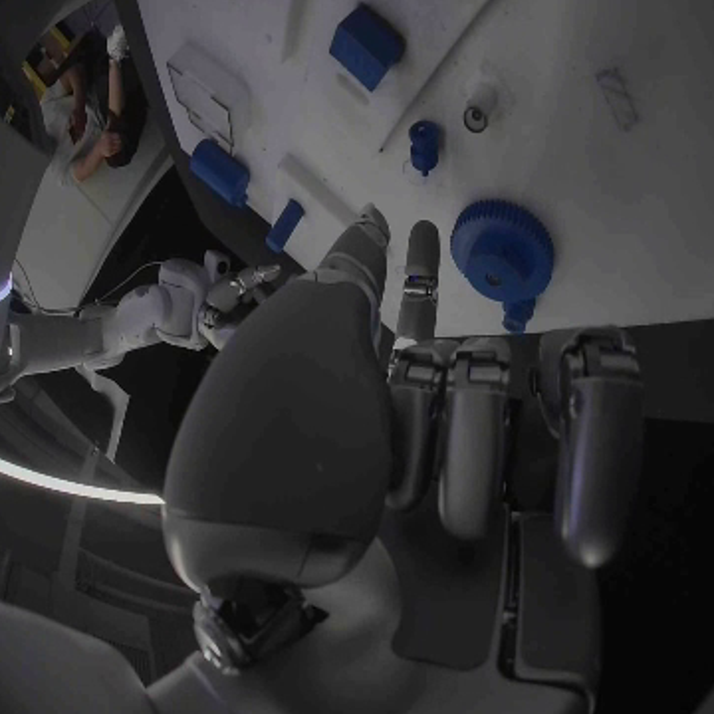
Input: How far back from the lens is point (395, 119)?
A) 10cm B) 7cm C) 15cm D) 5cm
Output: A
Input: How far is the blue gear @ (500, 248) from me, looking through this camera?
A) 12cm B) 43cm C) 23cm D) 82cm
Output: A
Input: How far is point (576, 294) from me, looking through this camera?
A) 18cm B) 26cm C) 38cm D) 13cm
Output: D
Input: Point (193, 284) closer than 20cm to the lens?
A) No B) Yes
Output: A
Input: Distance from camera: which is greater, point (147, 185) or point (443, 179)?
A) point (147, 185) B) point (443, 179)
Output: A
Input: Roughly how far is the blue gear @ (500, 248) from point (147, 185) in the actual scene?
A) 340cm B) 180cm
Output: B
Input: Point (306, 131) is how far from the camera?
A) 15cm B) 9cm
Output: A
